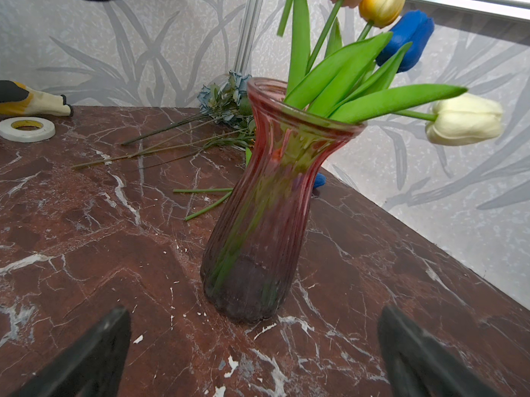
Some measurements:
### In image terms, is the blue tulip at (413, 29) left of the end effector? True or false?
False

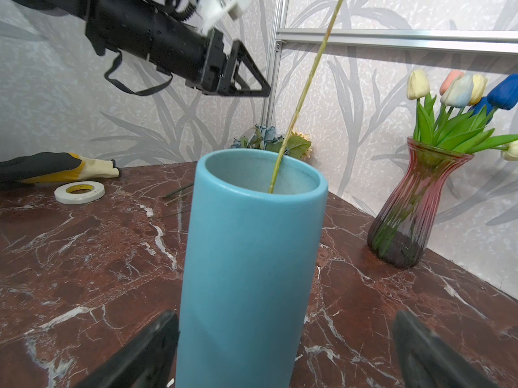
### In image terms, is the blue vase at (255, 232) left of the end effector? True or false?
True

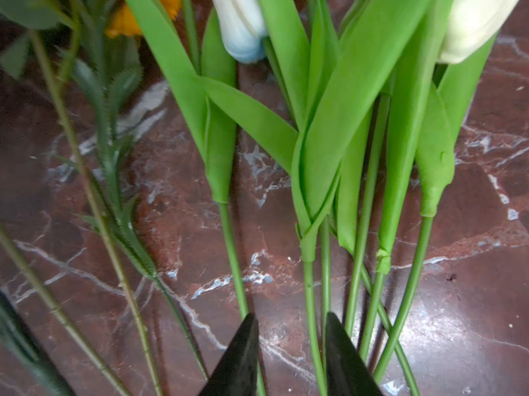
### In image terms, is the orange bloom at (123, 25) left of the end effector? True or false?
True

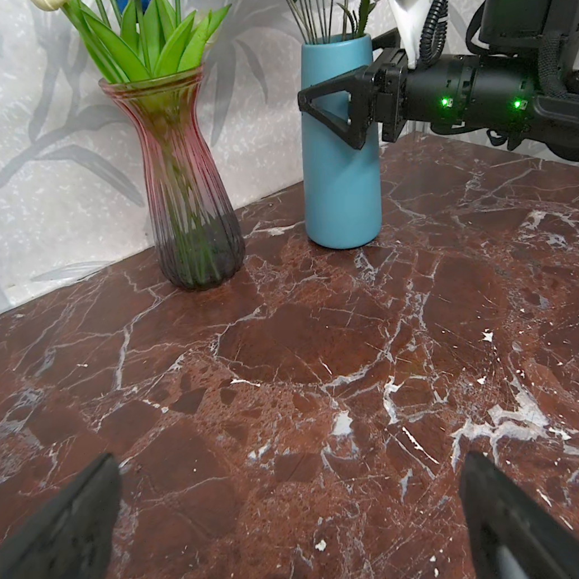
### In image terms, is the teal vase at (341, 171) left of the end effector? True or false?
False

